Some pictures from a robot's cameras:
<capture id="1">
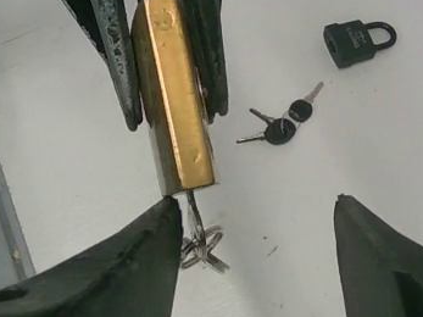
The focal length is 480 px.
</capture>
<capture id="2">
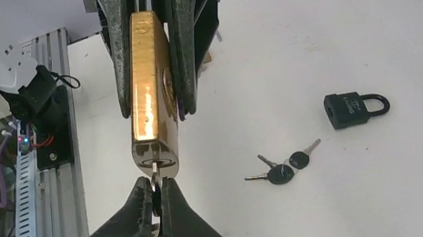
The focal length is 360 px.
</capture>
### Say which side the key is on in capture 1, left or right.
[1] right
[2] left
1

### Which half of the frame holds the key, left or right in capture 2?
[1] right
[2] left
1

